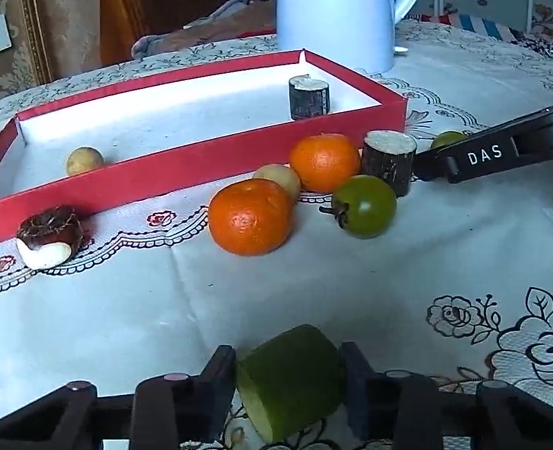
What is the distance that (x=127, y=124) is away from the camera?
404 millimetres

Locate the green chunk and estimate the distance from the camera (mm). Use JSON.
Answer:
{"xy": [291, 382], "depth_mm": 128}

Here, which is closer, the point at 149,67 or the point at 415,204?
the point at 415,204

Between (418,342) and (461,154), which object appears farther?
(461,154)

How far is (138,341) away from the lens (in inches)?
7.31

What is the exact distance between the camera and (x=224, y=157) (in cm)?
28.8

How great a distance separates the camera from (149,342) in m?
0.18

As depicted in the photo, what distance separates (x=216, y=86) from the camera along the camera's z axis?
448 millimetres

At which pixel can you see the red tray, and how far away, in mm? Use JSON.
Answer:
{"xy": [195, 170], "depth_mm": 286}

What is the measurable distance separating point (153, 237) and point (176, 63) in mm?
447

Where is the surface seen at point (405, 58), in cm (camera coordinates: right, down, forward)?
(17.8, -23.4, 57.2)

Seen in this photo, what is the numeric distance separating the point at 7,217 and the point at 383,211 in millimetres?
227

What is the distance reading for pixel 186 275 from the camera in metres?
0.22

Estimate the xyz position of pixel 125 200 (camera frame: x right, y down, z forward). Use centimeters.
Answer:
(-9.8, -1.7, 27.9)

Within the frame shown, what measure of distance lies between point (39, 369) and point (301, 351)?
0.12m

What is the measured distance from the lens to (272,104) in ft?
1.35

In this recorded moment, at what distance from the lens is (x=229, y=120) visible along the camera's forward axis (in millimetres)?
389

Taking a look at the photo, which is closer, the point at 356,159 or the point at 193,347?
the point at 193,347

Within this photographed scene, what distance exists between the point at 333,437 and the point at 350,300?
7.2 cm
